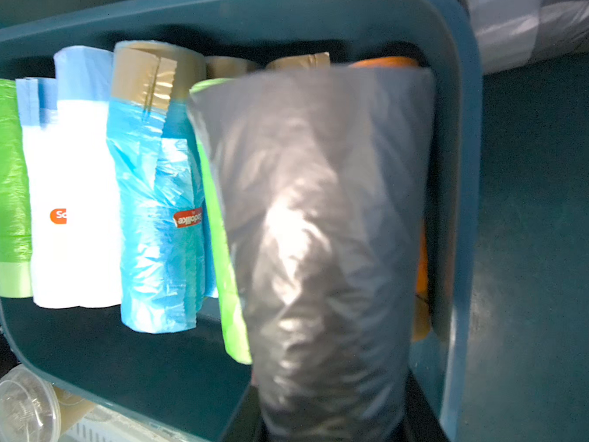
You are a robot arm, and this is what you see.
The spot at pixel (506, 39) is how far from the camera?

The distance from the camera to the spot at pixel (506, 39) comes out to 12.8 cm.

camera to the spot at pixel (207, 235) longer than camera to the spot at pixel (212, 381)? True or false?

False

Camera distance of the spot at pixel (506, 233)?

By my estimate, the spot at pixel (506, 233) is 17.6 cm from the camera.

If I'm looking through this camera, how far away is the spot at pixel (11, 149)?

In camera coordinates, the spot at pixel (11, 149) has a depth of 21.4 cm.

